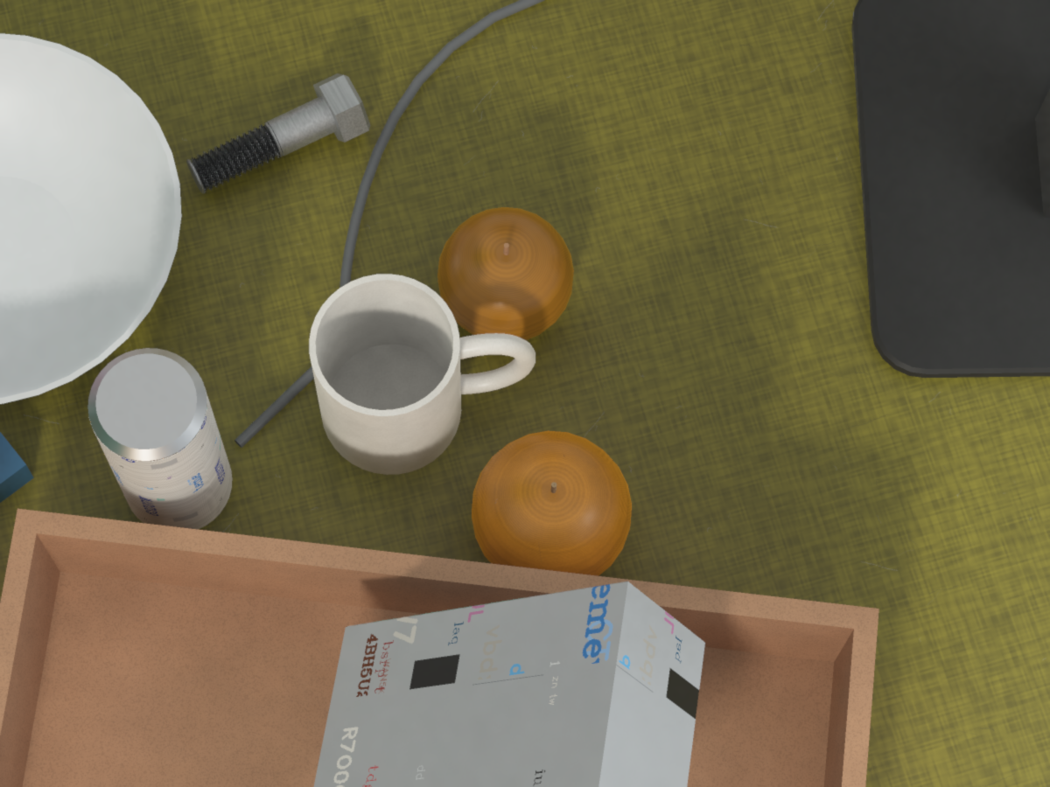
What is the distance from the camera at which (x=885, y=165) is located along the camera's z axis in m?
1.35

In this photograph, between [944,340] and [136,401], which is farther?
[944,340]

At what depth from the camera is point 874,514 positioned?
4.269 feet

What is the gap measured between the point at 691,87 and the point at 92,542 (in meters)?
0.40

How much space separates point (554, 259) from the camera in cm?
128.2

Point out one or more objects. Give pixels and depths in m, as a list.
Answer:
- mug (397,366): 1.317 m

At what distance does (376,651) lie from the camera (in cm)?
118.0

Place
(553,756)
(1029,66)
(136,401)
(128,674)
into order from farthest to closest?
(1029,66)
(128,674)
(136,401)
(553,756)

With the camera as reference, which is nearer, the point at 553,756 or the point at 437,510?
the point at 553,756

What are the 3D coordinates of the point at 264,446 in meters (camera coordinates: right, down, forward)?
(-0.129, 0.026, 1.307)

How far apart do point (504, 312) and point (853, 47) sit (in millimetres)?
251

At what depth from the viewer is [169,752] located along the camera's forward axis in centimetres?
125.6

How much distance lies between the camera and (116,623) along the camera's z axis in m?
1.27

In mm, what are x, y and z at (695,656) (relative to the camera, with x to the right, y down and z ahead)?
(74, 115, 1147)

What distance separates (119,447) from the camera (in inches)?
45.97

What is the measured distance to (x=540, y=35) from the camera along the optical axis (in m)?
1.38

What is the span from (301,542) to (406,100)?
0.27 meters

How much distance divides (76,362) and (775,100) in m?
0.39
